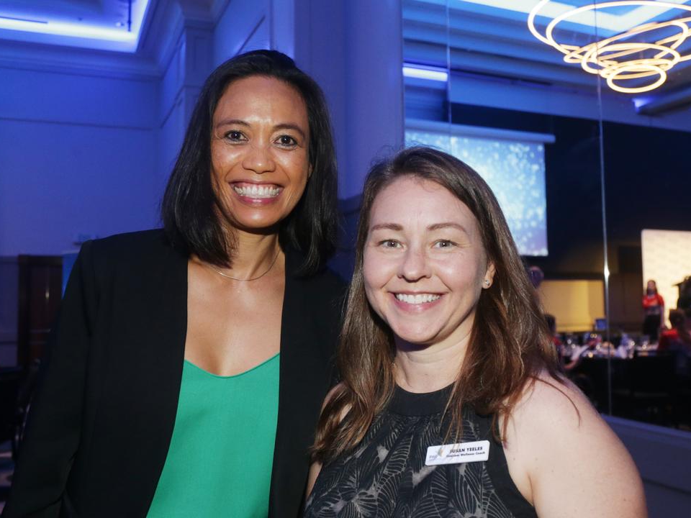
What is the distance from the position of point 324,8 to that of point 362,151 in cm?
90

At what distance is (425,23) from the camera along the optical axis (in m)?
3.81

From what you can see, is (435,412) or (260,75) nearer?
(435,412)

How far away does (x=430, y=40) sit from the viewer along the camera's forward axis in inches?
151

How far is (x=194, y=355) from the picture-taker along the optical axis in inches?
61.5

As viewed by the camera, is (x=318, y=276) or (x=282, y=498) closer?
(x=282, y=498)

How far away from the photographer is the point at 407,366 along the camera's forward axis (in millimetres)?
1502

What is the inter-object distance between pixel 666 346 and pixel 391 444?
1.67 meters

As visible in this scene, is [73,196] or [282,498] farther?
[73,196]

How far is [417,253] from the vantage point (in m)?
1.36

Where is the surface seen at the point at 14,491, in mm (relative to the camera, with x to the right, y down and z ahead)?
(-707, 496, 1442)

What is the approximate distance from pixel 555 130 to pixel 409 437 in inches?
95.9

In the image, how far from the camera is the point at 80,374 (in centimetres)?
146

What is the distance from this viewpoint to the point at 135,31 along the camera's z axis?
9309 millimetres

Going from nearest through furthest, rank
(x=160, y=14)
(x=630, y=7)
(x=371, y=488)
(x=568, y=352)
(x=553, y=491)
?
(x=553, y=491), (x=371, y=488), (x=630, y=7), (x=568, y=352), (x=160, y=14)

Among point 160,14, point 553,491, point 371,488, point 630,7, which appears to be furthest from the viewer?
point 160,14

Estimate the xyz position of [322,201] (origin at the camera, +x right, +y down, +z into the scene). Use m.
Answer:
(-0.07, -0.16, 1.88)

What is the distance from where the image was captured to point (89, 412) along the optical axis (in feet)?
4.73

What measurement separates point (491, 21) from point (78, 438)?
3130 millimetres

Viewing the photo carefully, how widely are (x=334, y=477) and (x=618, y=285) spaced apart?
1.99 metres

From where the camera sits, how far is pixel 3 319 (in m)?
9.02

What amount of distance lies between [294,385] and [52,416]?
1.73 ft

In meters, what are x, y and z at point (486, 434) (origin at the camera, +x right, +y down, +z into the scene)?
(0.26, 0.33, 1.25)
